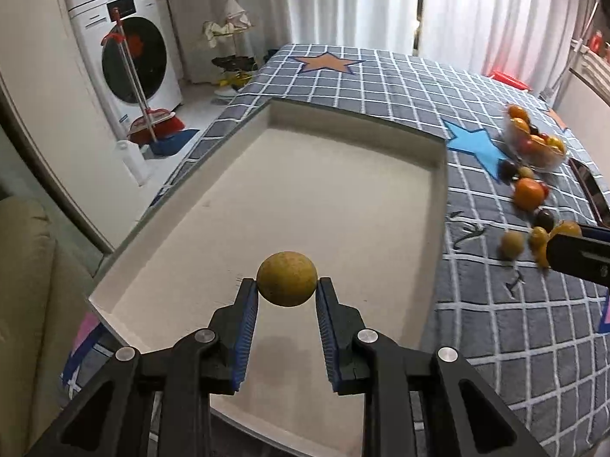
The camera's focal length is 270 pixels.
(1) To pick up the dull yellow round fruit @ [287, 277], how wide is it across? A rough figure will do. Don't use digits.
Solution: three centimetres
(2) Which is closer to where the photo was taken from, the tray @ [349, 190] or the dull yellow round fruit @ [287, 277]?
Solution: the dull yellow round fruit
